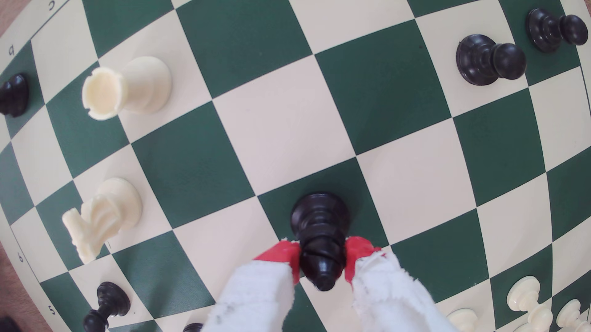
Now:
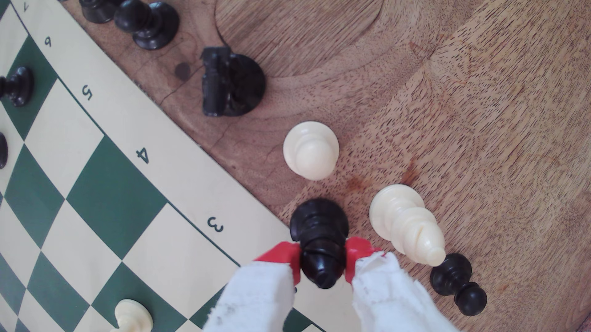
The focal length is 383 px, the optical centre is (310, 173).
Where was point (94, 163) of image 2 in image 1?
[580, 158]
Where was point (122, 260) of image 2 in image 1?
[552, 242]
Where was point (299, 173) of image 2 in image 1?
out of view
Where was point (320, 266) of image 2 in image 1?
moved
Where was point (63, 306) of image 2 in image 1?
[446, 276]
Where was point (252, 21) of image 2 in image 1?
out of view
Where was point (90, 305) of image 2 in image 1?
[488, 278]
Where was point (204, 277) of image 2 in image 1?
[580, 266]
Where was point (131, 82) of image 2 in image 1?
out of view
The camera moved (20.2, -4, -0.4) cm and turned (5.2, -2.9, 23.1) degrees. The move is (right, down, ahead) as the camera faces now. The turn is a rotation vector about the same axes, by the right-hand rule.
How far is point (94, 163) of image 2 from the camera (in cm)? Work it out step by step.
Same point in image 1: (580, 158)
Lens distortion: too large to triangulate
Depth by eye ≈ 12.7 cm
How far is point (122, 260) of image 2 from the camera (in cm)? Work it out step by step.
Same point in image 1: (552, 242)
Lens distortion: too large to triangulate
Depth by eye ≈ 13.5 cm
